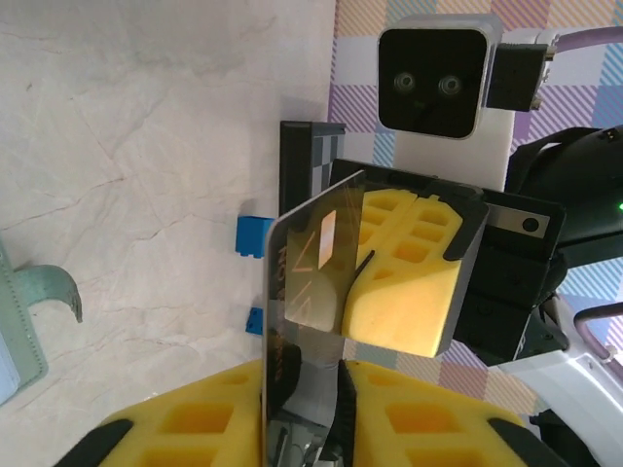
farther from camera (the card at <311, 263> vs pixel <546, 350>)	pixel <546, 350>
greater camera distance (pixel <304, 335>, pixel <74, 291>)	pixel <74, 291>
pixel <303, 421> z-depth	0.083 m
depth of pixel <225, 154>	0.375 m
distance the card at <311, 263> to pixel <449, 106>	0.111 m
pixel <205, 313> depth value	0.378 m
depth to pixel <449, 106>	0.152 m
